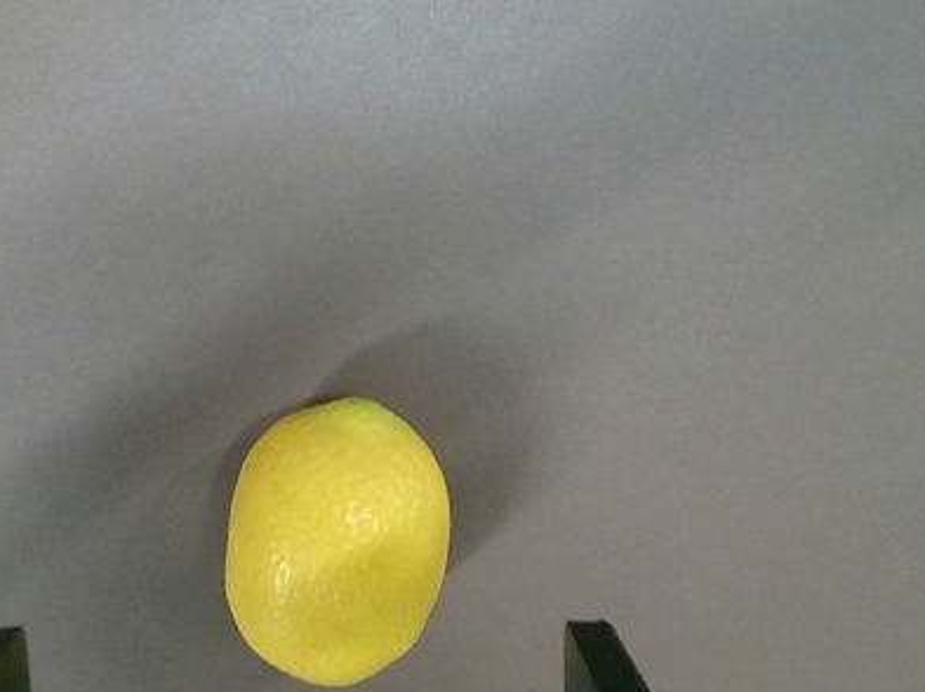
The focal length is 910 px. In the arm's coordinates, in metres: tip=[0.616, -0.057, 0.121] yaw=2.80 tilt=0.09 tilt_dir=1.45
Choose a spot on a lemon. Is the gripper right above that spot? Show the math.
Lemon: pixel (340, 523)
Spot straight below the gripper: (308, 469)
Offset right in the picture ≈ 0.008 m
Offset up in the picture ≈ -0.012 m
Picture right, in the arm's axes = (cos(yaw), sin(yaw)) = (cos(2.80), sin(2.80)) = (-0.942, 0.335)
Picture up, in the arm's axes = (-sin(yaw), cos(yaw)) = (-0.335, -0.942)
Move = offset right × picture right + offset up × picture up = 0.008 × (-0.942, 0.335) + (-0.012) × (-0.335, -0.942) = (-0.004, 0.014) m
Target = tip + move = (0.616, -0.057) + (-0.004, 0.014) = (0.612, -0.043) m
Length of the move = √((-0.004)² + 0.014²) = 0.015 m
Lined up (within 0.02 m)? 0.015 < 0.02, so yes
